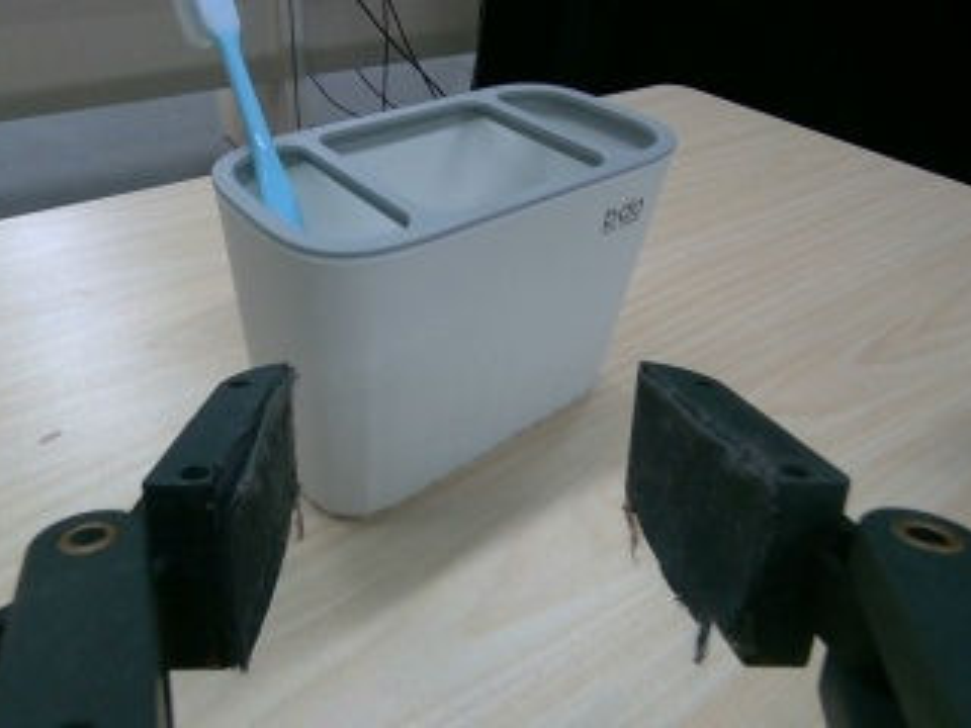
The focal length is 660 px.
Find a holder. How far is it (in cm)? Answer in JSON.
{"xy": [438, 286], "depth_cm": 17.9}
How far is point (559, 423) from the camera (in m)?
0.276
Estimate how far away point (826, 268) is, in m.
0.384
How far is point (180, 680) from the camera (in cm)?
18.8
